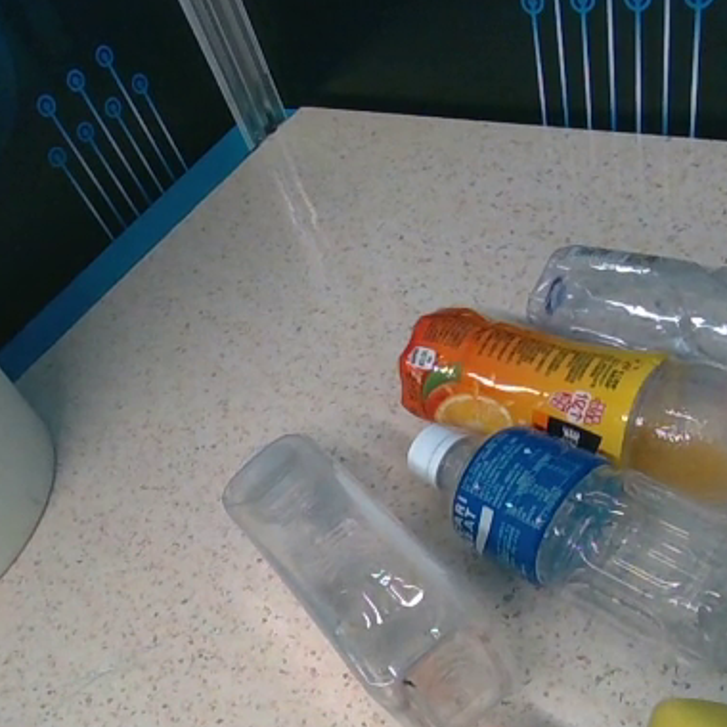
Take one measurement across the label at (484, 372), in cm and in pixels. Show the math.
Physical size ≈ 11.6 cm
Edge pixels: (403, 354), (632, 407)
Size in pixels = √((632 − 403)² + (407 − 354)²) = 235 px
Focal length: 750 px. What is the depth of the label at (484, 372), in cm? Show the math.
Depth = focal length × physical size / size in pixels = 750 × 11.6 / 235 = 37.0 cm
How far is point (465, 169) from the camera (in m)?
0.573
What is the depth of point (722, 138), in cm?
49.4
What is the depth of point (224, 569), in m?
0.433
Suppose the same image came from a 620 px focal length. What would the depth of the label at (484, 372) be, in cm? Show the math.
Depth = focal length × physical size / size in pixels = 620 × 11.6 / 235 = 30.6 cm
